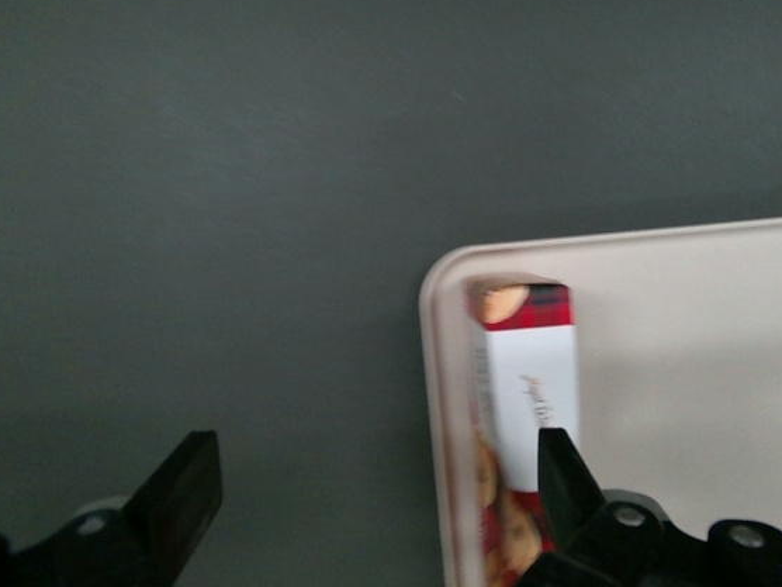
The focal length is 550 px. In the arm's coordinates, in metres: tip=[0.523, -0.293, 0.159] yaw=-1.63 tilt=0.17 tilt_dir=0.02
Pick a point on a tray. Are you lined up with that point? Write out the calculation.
Tray: at (720, 334)
Where the gripper would land: (399, 339)
Gap right in the image ≈ 0.208 m
Gap up in the image ≈ 0.001 m
Image right, in the arm's axes = (cos(yaw), sin(yaw)) = (cos(-1.63), sin(-1.63)) = (-0.059, -0.998)
Image up, in the arm's axes = (-sin(yaw), cos(yaw)) = (0.998, -0.059)
Move = gap right × image right + gap up × image up = 0.208 × (-0.059, -0.998) + 0.001 × (0.998, -0.059) = (-0.011, -0.208) m
Target = tip + move = (0.523, -0.293) + (-0.011, -0.208) = (0.512, -0.501) m
Length of the move = √((-0.011)² + (-0.208)²) = 0.208 m
Lined up (within 0.02 m)? 0.208 ≥ 0.02, so no
